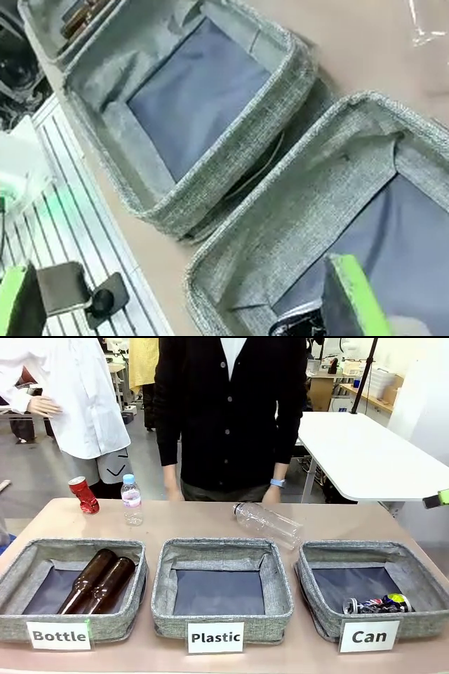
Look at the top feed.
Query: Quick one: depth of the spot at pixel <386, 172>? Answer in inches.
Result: 17.2in
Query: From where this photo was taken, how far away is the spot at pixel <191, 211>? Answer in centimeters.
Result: 49.2cm
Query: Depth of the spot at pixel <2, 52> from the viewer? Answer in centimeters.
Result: 237.8cm
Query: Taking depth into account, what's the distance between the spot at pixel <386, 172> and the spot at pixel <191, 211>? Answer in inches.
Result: 7.1in
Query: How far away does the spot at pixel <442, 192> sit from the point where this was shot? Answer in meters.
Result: 0.402m
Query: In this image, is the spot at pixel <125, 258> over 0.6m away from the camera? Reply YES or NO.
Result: YES
